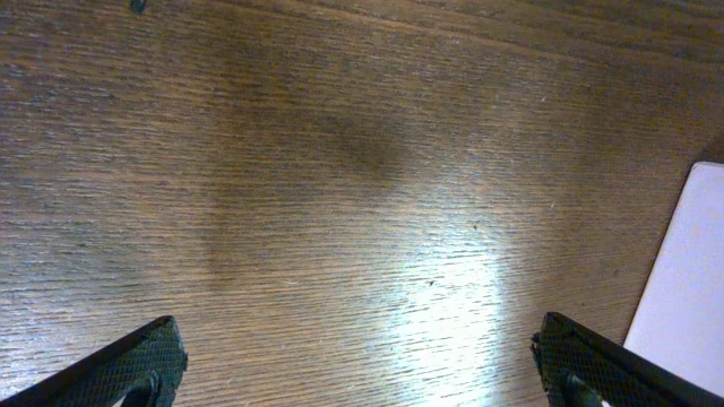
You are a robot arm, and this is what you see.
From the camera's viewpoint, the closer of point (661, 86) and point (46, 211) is point (46, 211).
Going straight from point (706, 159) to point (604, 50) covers 3.1 inches.
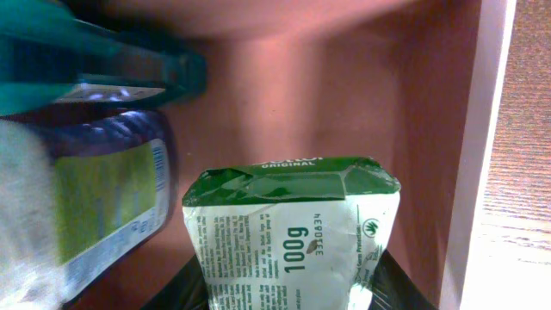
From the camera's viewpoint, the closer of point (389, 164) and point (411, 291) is point (411, 291).
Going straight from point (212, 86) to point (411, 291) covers 6.0 inches.
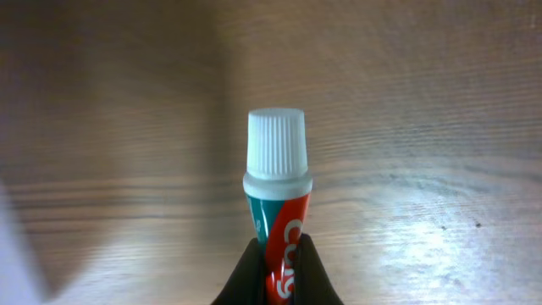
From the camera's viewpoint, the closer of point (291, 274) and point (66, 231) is point (291, 274).
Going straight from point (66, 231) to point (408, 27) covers 9.0 inches.
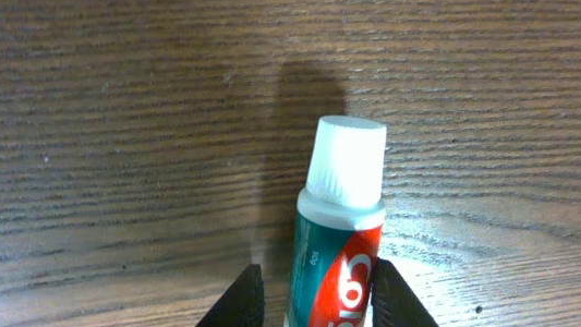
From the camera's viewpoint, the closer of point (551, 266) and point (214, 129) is point (214, 129).
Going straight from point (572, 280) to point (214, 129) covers 5.3 inches.
